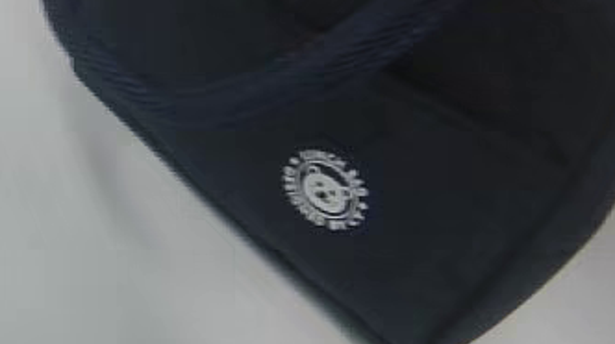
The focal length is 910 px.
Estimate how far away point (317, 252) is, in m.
0.335
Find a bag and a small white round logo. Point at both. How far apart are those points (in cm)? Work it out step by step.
Bag: pixel (406, 15), depth: about 24.5 cm
Small white round logo: pixel (323, 187), depth: about 31.0 cm
Offset across the image: about 4.9 cm
Depth offset = 31.0 - 24.5 = 6.5 cm
Total distance = sqrt(offset across the image^2 + depth offset^2) = sqrt(4.9^2 + 6.5^2) = 8.1 cm
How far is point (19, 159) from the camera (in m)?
0.387
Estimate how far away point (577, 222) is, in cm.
25.9
